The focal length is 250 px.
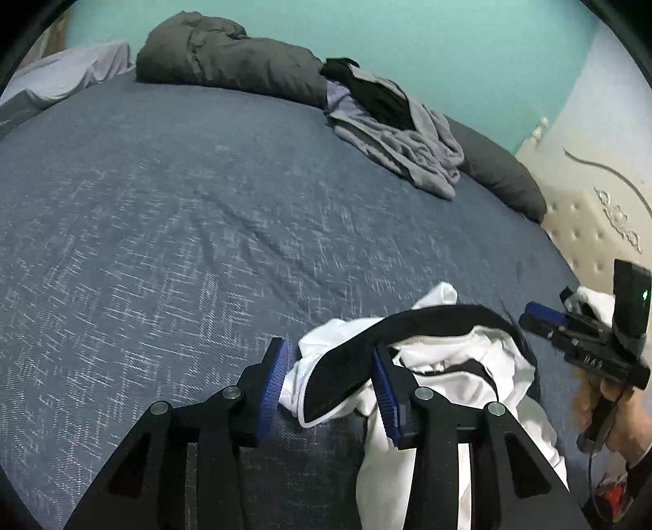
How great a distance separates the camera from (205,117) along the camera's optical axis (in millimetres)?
367

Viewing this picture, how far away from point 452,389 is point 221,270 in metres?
0.197

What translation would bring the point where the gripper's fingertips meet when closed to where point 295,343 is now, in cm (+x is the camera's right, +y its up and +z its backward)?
(-2.3, -1.3, -4.4)

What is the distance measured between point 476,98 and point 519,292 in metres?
1.146

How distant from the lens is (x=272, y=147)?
0.361 meters

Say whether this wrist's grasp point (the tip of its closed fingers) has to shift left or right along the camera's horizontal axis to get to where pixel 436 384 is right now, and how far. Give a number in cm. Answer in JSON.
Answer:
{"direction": "right", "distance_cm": 7.7}

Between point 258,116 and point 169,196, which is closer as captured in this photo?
point 169,196

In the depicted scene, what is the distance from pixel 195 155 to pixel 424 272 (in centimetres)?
33.4

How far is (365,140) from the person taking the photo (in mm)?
511

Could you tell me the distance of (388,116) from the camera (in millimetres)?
637

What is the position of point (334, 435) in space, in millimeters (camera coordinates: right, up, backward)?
(5, -105, -143)

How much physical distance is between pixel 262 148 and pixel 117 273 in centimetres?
29.1

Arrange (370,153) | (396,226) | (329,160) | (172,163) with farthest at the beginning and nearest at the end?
(370,153), (329,160), (396,226), (172,163)

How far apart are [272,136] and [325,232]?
0.254 m

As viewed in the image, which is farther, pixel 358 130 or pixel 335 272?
pixel 358 130

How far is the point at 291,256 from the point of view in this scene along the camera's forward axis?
22.5cm

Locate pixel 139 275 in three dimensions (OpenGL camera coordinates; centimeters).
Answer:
(-14.0, 0.0, -15.0)

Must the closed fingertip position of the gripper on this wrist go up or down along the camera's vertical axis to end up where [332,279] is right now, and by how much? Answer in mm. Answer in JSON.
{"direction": "up", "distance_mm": 32}

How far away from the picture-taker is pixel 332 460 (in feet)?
0.428

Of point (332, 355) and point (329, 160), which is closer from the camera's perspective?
point (332, 355)

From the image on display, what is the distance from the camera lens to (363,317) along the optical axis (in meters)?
0.216

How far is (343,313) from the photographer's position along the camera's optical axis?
209 millimetres

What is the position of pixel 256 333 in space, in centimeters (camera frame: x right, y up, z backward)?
(-4.9, -4.0, -16.7)

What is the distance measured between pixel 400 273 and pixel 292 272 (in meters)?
0.128

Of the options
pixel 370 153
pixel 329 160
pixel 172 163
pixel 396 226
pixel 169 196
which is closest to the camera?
pixel 169 196

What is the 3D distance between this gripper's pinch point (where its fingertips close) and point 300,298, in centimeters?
7.5

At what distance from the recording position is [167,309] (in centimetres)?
14.7
